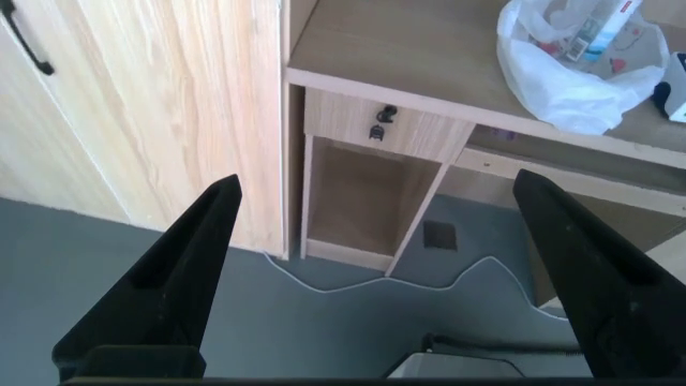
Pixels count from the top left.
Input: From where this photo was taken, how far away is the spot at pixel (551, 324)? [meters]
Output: The spot at pixel (551, 324) sits about 1.117 meters away.
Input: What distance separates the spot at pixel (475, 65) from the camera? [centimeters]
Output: I'd estimate 62.5 centimeters.
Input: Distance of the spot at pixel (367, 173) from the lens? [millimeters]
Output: It's about 1215 millimeters away.
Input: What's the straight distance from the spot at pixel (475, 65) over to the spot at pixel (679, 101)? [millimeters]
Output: Somewhere around 340 millimeters.
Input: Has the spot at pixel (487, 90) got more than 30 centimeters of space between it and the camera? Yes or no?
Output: yes
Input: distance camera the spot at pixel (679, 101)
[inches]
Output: Somewhere near 23.0 inches.
